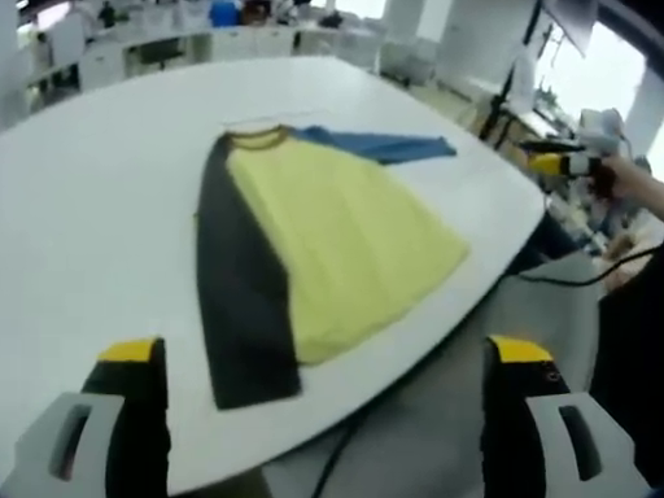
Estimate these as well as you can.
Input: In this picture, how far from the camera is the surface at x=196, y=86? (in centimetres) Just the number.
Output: 65.7
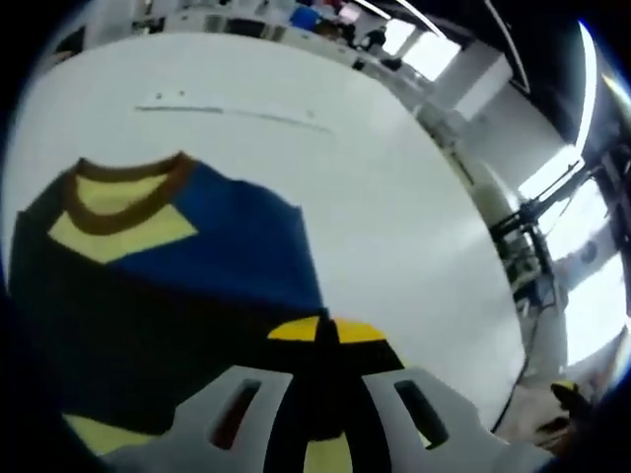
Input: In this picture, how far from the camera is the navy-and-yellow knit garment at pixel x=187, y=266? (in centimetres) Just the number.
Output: 11.4
